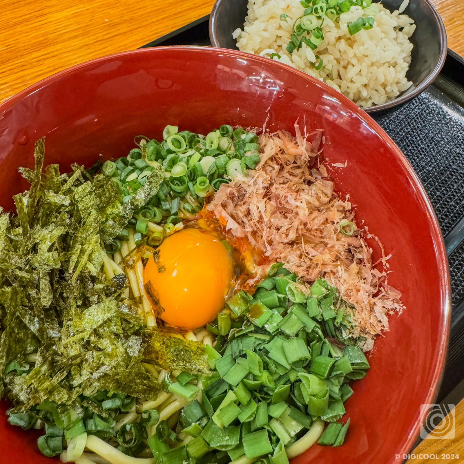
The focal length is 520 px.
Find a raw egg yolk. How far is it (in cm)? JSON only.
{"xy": [190, 278], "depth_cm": 20.2}
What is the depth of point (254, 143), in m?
0.214
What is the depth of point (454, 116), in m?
0.242
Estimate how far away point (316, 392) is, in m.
0.173
